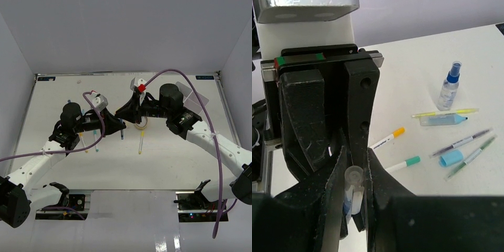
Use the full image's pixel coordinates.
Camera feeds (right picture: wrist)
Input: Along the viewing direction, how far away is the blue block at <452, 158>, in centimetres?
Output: 45.9
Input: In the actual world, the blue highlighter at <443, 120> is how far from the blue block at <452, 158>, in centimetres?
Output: 9.6
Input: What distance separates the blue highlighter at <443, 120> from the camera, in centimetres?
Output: 51.7
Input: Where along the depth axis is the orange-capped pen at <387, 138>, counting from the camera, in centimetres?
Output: 50.5
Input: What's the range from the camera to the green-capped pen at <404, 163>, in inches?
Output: 18.5
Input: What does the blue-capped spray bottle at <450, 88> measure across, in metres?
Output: 0.031
